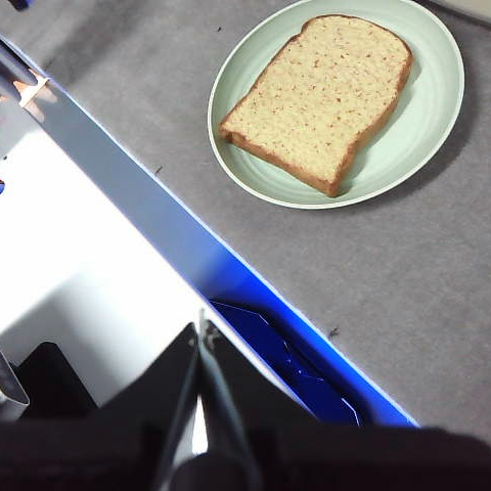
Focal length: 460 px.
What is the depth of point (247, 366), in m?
0.10
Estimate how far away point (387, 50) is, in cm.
36.6
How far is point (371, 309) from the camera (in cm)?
33.1
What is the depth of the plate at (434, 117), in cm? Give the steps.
Real size ≈ 20.4 cm
Edge pixels: (209, 104), (461, 104)
Size in pixels = 461 - 209 = 252 px
Distance = focal length · real size / size in pixels = 460 · 20.4 / 252 = 37.2 cm
